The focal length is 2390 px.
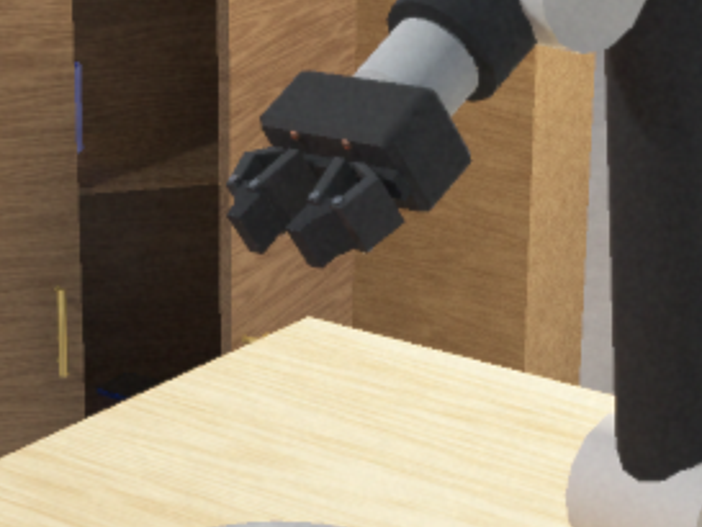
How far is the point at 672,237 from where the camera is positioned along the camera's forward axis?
1241 millimetres

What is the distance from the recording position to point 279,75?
2684 mm

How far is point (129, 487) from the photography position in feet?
5.667

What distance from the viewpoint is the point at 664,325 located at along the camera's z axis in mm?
1261

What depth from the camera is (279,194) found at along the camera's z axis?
3.566 ft

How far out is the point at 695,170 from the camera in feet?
4.030
